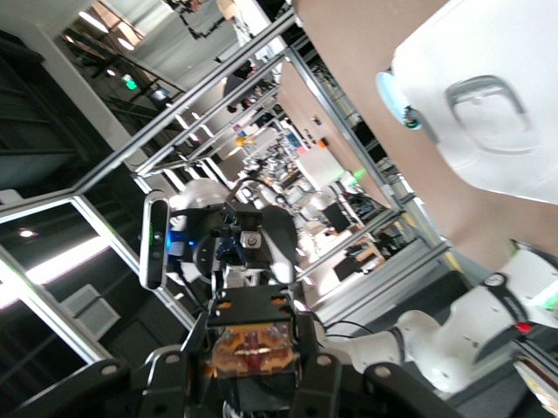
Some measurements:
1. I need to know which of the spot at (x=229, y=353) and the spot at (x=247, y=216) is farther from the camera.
The spot at (x=247, y=216).
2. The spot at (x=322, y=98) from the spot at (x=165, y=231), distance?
184.0 centimeters.
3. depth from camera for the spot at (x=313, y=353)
12.1 centimeters.
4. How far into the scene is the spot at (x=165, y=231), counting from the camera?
35.4 centimeters.
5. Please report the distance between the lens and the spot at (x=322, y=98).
201.9 centimeters.
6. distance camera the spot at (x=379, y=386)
10.2 centimeters.
